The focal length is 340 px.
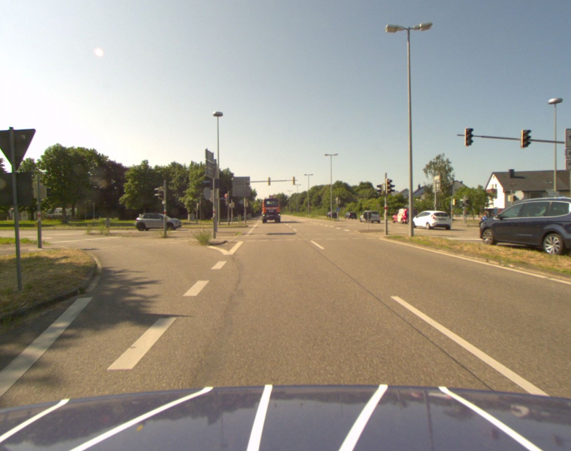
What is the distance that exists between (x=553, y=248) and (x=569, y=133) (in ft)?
57.6

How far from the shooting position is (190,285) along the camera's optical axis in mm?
7698

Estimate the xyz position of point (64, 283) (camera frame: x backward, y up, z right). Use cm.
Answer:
(-724, -127, -487)

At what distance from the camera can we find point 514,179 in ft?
263

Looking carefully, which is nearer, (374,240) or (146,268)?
(146,268)

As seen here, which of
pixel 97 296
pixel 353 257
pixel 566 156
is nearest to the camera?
pixel 97 296

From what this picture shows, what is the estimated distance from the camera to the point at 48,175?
153 feet

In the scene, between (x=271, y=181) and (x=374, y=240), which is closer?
(x=374, y=240)

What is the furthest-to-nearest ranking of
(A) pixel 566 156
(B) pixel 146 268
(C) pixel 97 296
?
(A) pixel 566 156 > (B) pixel 146 268 > (C) pixel 97 296

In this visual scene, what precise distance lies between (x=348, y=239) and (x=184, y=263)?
9.72m

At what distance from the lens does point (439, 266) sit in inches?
383

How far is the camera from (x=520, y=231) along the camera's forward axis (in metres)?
11.4

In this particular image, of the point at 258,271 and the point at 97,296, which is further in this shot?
the point at 258,271

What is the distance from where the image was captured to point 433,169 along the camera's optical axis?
68.8 m

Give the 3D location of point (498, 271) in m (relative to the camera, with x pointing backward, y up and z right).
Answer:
(-8.73, -1.13, 5.22)

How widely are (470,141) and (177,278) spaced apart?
70.3 ft

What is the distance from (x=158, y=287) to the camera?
7506 mm

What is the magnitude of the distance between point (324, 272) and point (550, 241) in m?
6.82

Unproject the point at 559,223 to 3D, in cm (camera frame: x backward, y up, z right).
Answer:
(-1011, 8, 777)

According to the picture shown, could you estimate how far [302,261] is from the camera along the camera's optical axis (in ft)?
36.4

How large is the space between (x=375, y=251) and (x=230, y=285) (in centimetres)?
729

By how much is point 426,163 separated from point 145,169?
178 feet

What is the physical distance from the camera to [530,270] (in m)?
8.28
